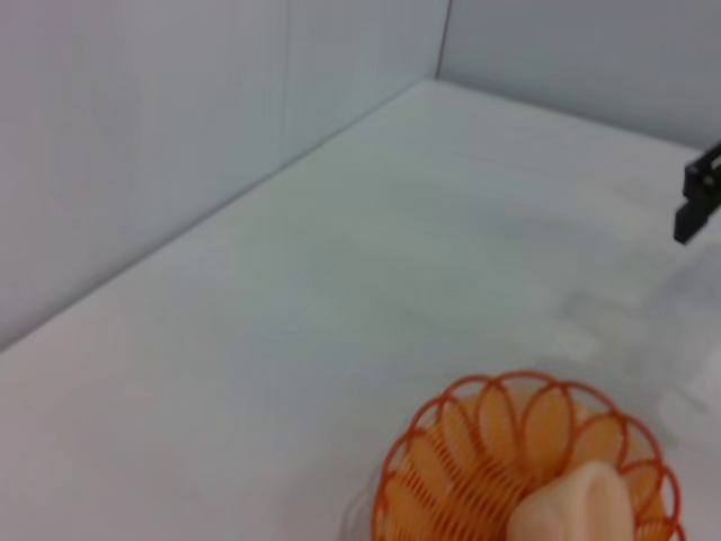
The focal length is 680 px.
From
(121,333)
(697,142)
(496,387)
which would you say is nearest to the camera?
(496,387)

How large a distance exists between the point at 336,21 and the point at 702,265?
1.314 feet

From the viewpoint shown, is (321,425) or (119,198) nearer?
(321,425)

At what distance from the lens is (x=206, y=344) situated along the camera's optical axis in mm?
454

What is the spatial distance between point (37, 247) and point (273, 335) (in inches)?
6.27

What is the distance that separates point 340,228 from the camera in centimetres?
59.1

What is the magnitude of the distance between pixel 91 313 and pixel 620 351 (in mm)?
369

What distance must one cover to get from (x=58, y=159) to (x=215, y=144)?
5.99 inches

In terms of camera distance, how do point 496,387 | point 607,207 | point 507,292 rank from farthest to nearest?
point 607,207 > point 507,292 > point 496,387

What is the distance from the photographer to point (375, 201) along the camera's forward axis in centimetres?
63.7

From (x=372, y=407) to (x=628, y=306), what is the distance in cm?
24.2

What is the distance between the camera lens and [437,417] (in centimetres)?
36.0

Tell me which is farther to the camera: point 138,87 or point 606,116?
point 606,116

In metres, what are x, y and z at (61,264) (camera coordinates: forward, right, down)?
(0.461, -0.194, -0.006)

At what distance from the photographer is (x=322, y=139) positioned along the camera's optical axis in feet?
2.353

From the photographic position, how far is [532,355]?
0.480 meters

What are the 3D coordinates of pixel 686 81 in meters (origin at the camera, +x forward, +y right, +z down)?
(0.797, 0.383, -0.221)

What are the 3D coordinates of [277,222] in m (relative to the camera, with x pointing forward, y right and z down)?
(0.587, -0.064, -0.044)

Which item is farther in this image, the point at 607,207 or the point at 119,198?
the point at 607,207

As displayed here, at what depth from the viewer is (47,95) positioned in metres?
0.404

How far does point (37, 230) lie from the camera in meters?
0.433

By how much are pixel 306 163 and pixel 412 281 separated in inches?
8.15

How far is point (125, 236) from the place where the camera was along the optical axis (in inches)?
19.82
